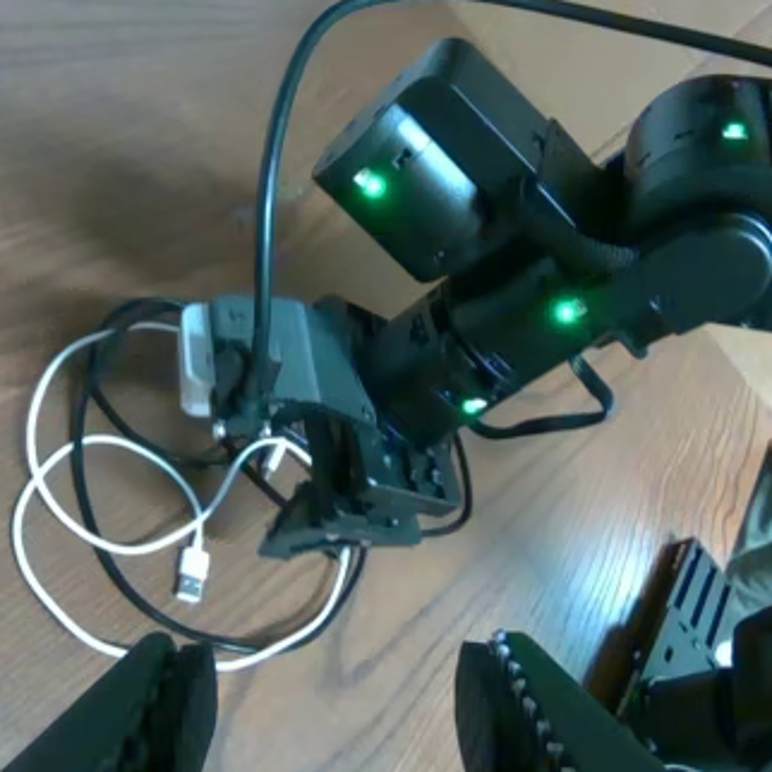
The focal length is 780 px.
Q1. Q: lateral offset of the small white plug near (193, 557) from the end effector's fingertips.
A: 7.7cm to the right
B: 7.7cm to the left
A1. B: 7.7cm to the left

Q2. Depth estimate for the small white plug near (193, 557), please.
A: 77.1cm
B: 41.2cm
A2. B: 41.2cm

